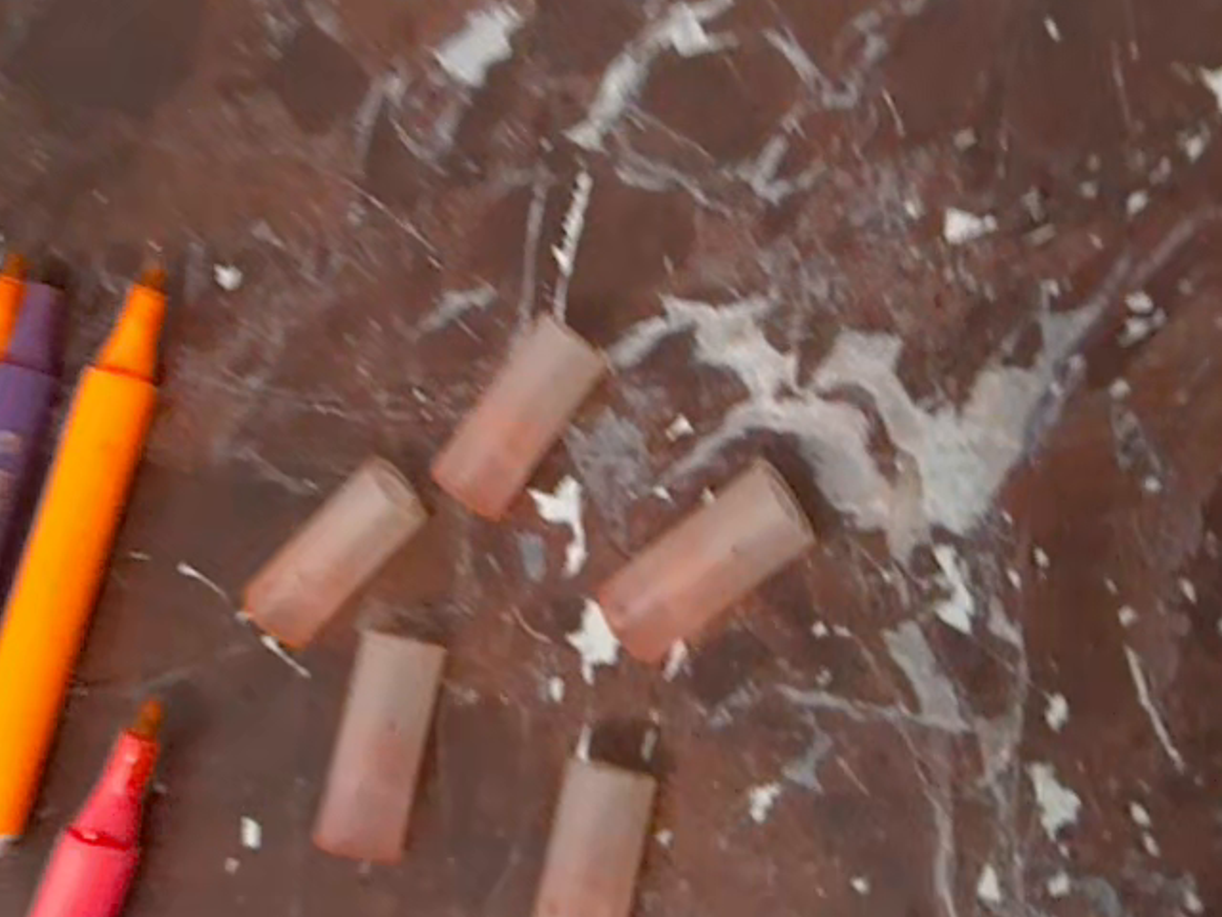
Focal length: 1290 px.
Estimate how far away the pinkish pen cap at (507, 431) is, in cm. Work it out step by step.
True size ~ 3.6 cm
Edges: (460, 502), (575, 333)
Size in the image = sqrt((575 - 460)**2 + (502 - 333)**2) = 204 px
Distance = focal length * true size / size in the image = 1290 * 3.6 / 204 = 22.8 cm
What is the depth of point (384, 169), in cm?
28.7
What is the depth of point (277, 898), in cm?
24.6
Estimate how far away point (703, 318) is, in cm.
24.1
